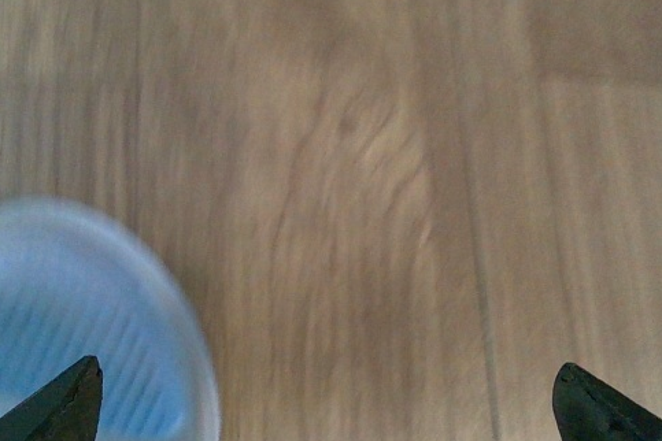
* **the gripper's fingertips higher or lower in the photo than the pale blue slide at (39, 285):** lower
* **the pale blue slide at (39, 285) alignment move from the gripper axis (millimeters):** left: 92; down: 33
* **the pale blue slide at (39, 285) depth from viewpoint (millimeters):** 186
